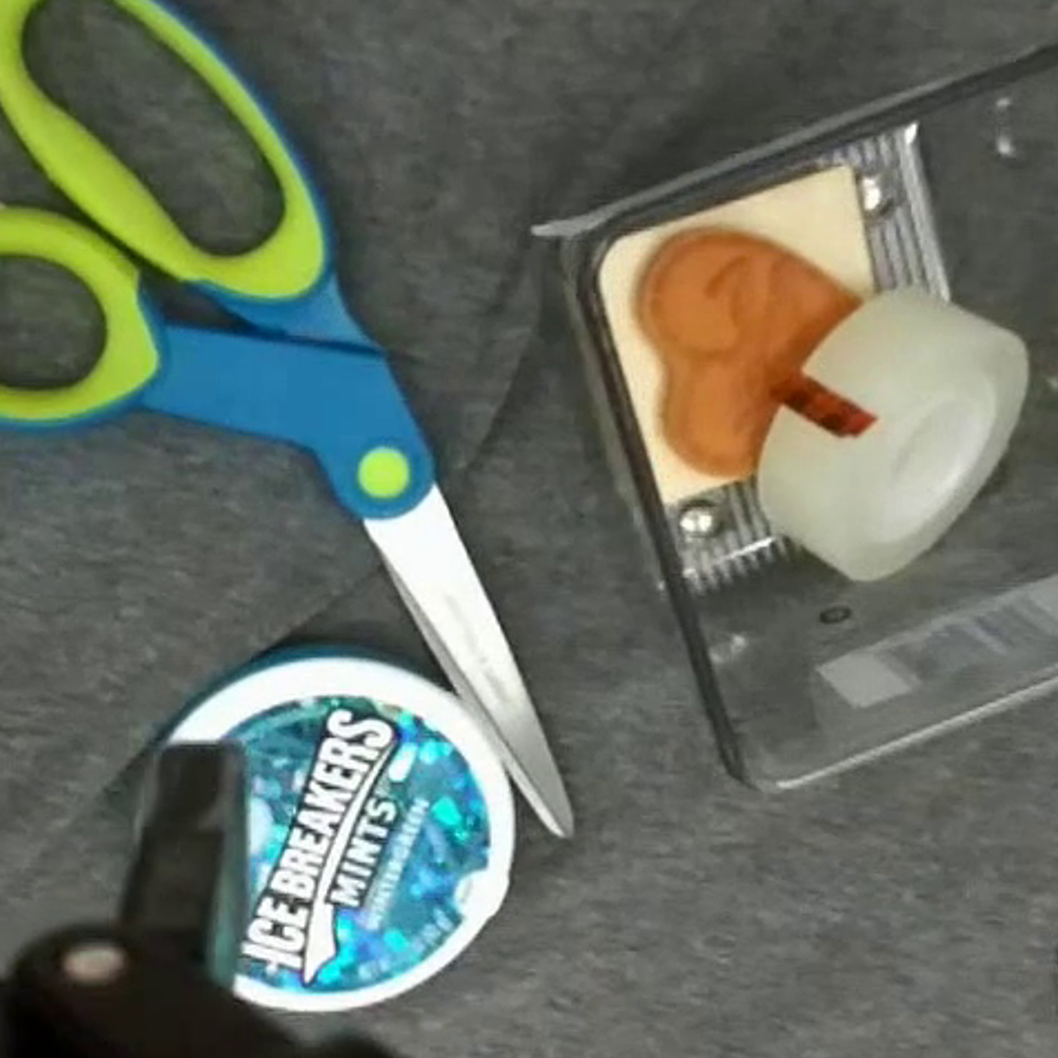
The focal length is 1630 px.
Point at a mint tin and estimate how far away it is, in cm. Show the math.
Position in the image: (374, 841)
Edges: (315, 649), (399, 992)
Span in the image = √((399 − 315)² + (992 − 649)²) = 353 px
Real span ≈ 7.6 cm
Distance = focal length × real span ÷ span in the image = 1630 × 7.6 ÷ 353 = 35.1 cm
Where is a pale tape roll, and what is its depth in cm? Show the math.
Position in the image: (885, 430)
Edges: (823, 561), (960, 307)
Span in the image = √((960 − 823)² + (561 − 307)²) = 289 px
Real span ≈ 5.4 cm
Distance = focal length × real span ÷ span in the image = 1630 × 5.4 ÷ 289 = 30.5 cm
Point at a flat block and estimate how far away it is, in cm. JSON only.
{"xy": [730, 345], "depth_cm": 30.7}
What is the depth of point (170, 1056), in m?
0.105
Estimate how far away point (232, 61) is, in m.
0.305
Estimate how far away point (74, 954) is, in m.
0.115
